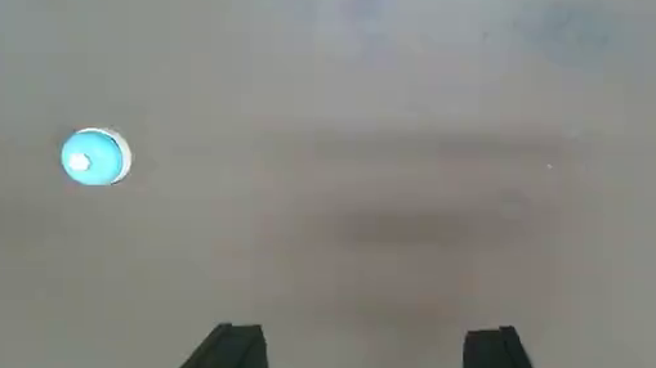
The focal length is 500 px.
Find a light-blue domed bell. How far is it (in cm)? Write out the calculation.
Location: (105, 161)
Edge pixels: (96, 128), (96, 184)
Size in pixels = 184 - 128 = 56 px
True size ≈ 6.0 cm
Distance = focal length * true size / size in pixels = 500 * 6.0 / 56 = 53.6 cm
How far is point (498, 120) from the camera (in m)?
0.53
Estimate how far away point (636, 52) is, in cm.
51.3
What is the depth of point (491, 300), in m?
0.59
